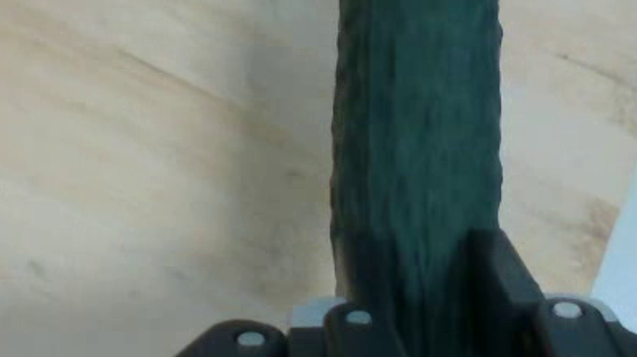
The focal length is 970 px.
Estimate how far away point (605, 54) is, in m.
0.31
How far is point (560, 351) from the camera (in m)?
0.14
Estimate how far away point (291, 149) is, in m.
0.29
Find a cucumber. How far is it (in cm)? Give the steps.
Location: (416, 123)
Edges: (333, 112), (498, 112)
Apparent size = 498 - 333 = 165 px
True size ≈ 3.4 cm
Depth = focal length * true size / apparent size = 970 * 3.4 / 165 = 20.0 cm
